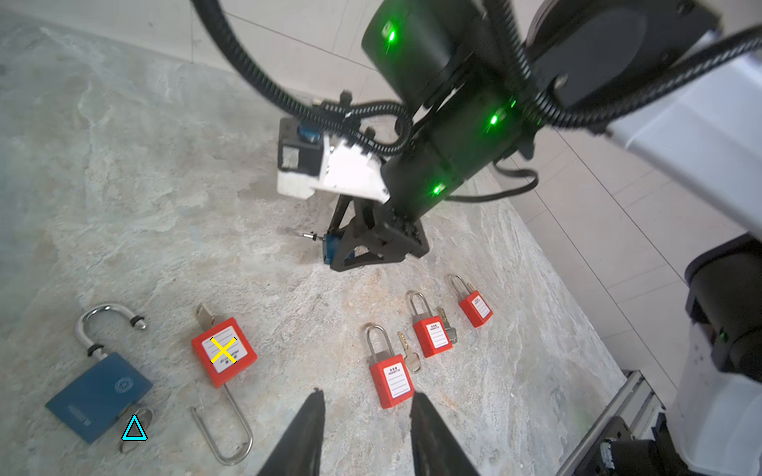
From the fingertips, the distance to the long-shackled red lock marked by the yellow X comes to 20.0 cm.
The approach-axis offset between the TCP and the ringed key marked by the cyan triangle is 6.6 cm.
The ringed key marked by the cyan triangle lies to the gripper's left.
